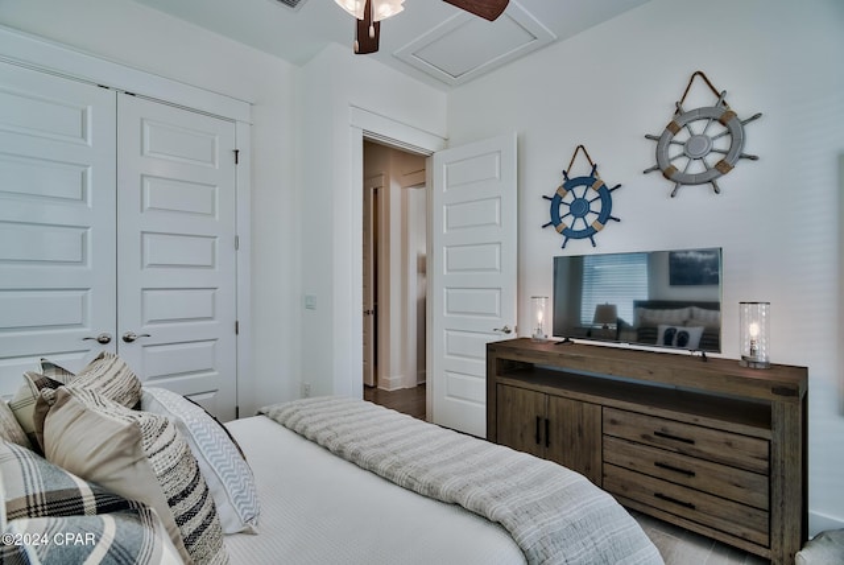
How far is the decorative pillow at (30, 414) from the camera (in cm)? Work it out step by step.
Edge pixels: (53, 378), (32, 449)
Actual size ~ 18.0 cm
Size in pixels = sqrt((53 - 32)**2 + (449 - 378)**2) = 74 px
Focal length ~ 410 px
Distance from the camera = focal length * actual size / size in pixels = 410 * 18.0 / 74 = 99.7 cm
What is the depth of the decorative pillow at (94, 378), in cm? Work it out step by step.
Edge pixels: (33, 425), (141, 382)
Actual size ~ 34.8 cm
Size in pixels = sqrt((141 - 33)**2 + (425 - 382)**2) = 116 px
Distance from the camera = focal length * actual size / size in pixels = 410 * 34.8 / 116 = 123.0 cm
